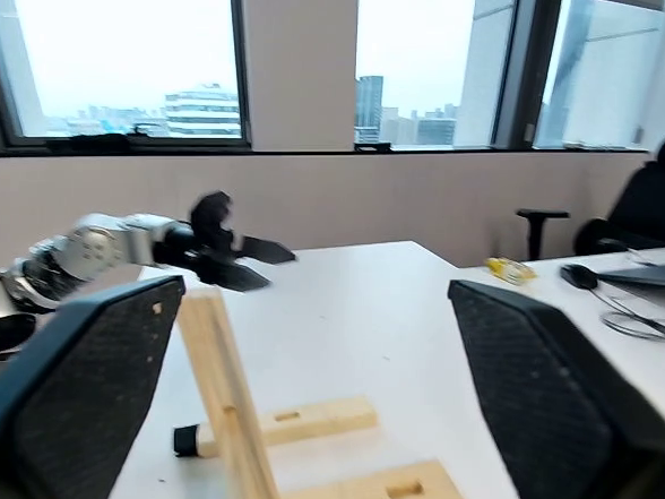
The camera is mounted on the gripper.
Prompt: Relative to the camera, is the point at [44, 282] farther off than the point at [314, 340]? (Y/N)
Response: N

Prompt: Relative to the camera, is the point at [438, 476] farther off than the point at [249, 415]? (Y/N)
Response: Y

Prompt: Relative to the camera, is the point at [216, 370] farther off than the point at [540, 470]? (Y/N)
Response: Y

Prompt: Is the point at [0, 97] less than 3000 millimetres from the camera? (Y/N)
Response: Y

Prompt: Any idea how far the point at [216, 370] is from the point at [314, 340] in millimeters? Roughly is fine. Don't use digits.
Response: three hundred fifty-three millimetres

